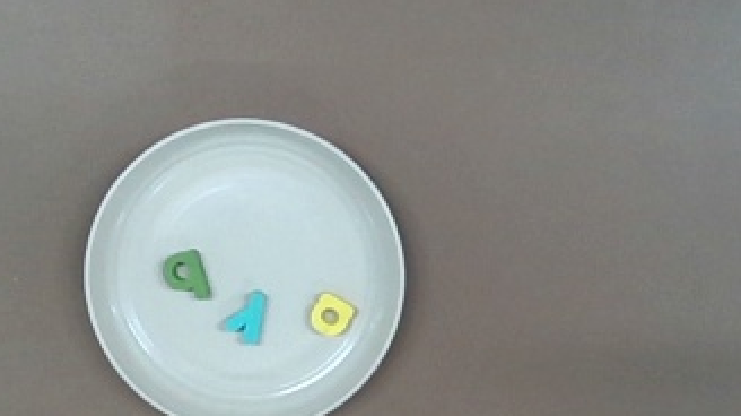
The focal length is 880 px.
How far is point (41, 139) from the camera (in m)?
0.558
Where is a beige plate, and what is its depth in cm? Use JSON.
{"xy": [242, 186], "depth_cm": 55.5}
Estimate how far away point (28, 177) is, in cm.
56.2
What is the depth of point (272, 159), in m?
0.550
